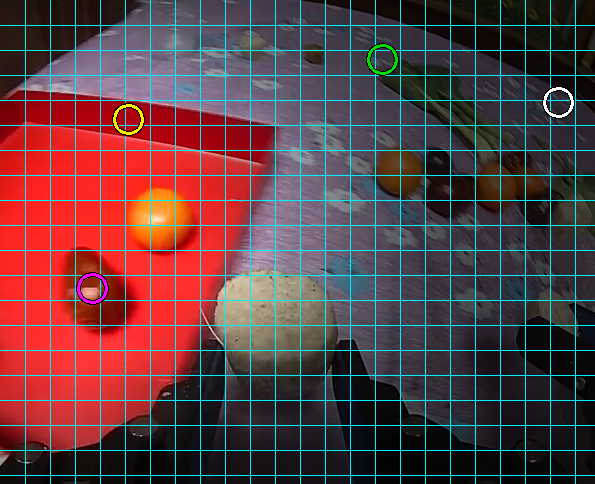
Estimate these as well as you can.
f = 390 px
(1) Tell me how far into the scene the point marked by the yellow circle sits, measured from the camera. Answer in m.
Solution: roughly 0.262 m
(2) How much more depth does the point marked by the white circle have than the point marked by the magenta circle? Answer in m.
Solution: roughly 0.410 m
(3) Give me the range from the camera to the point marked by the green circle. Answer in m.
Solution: roughly 0.484 m
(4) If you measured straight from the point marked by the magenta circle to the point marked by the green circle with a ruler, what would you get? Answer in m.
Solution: roughly 0.473 m
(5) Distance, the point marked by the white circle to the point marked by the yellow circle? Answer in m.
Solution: roughly 0.692 m
